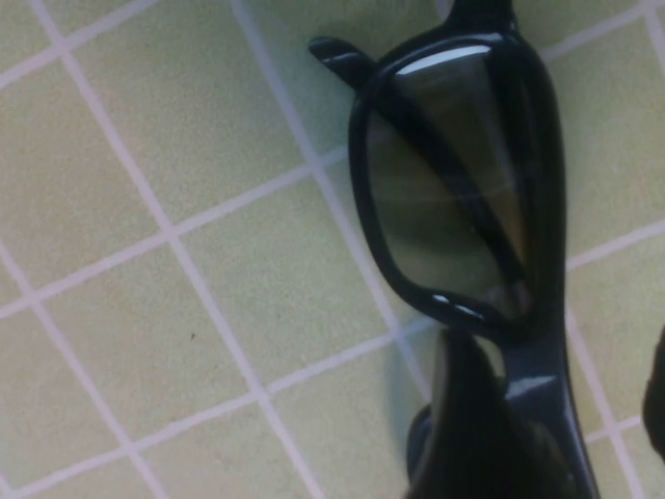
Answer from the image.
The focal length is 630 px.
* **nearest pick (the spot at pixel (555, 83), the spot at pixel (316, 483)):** The spot at pixel (555, 83).
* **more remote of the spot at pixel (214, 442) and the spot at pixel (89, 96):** The spot at pixel (214, 442).
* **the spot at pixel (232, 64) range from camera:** 5.6 in.
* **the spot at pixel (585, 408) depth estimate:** 6.5 in.
